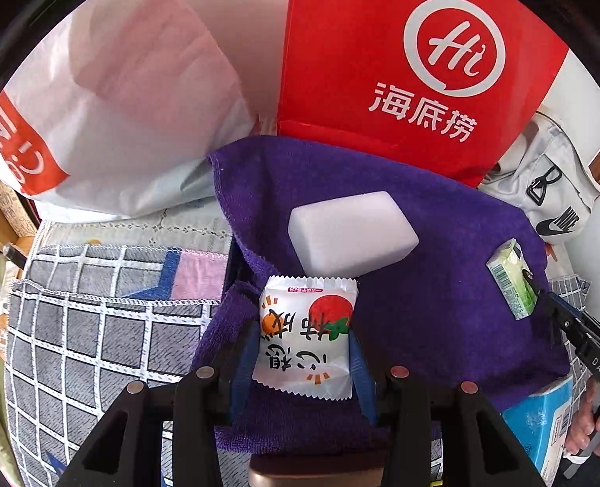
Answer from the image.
Measured from the camera, the point at 149,87 is 8.3 centimeters away.
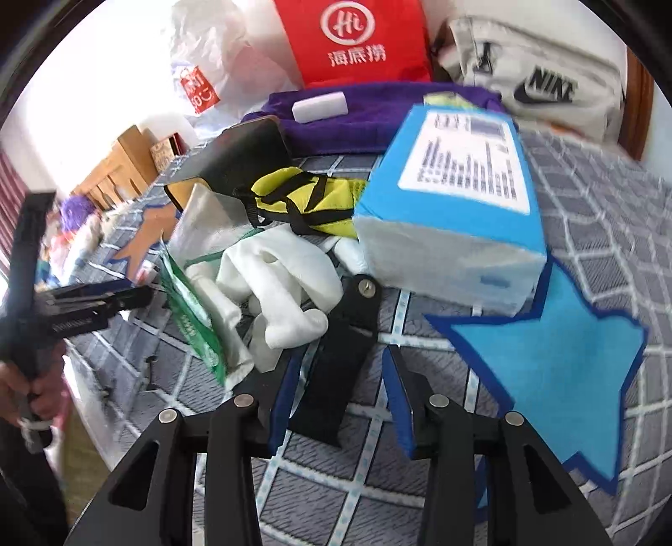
Measured from the camera, the point at 502,275 is 10.0 centimeters away.
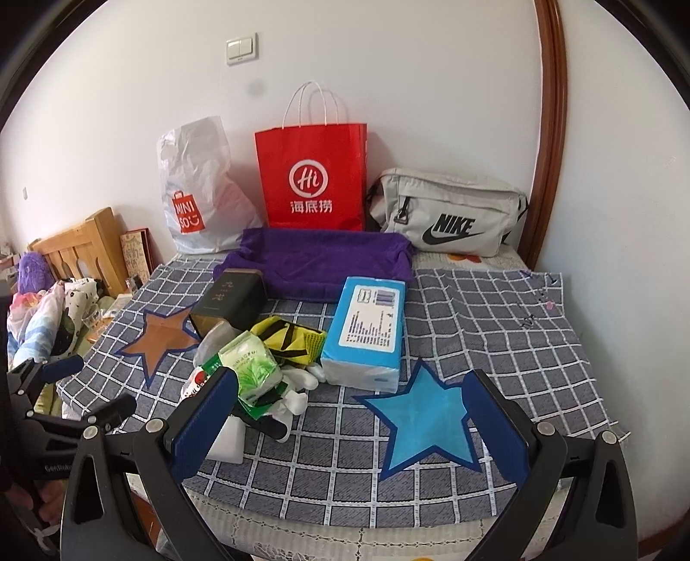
Measured from the camera, the point at 238,151 is 59.5 centimeters away.
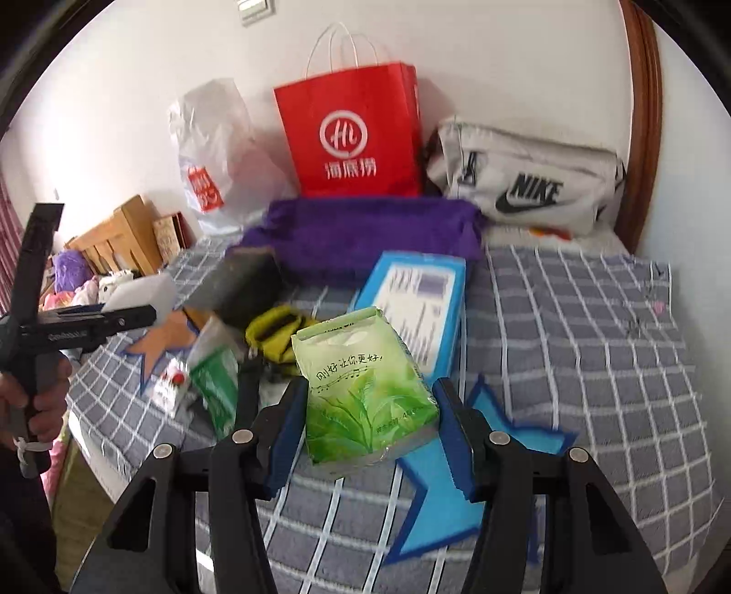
Measured from the camera, the point at 287,498 is 18.0 centimeters away.
